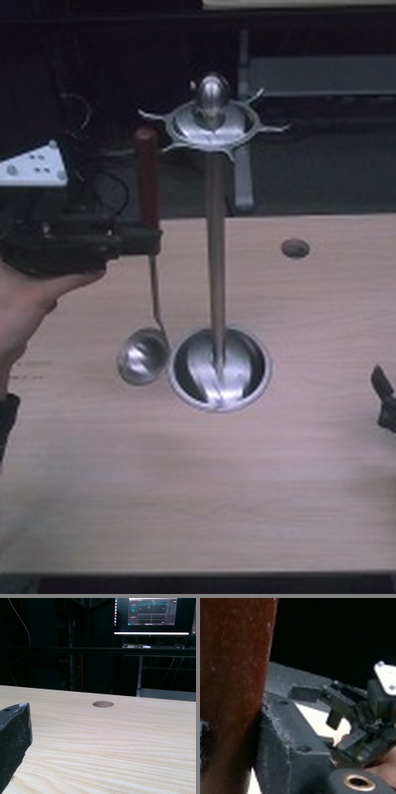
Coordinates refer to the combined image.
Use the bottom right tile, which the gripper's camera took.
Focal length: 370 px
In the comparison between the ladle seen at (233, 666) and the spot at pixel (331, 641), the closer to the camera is the ladle seen at (233, 666).
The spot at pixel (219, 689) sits 8.7 centimeters from the camera.
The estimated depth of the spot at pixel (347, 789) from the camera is 7.3 centimeters.
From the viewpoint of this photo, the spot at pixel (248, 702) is 9.1 centimeters away.
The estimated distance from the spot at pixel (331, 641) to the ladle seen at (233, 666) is 126.6 centimeters.
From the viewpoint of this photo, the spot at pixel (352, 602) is 125.4 centimeters away.
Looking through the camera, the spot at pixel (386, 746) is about 45.9 centimeters away.
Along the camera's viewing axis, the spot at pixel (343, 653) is 135.1 centimeters out.
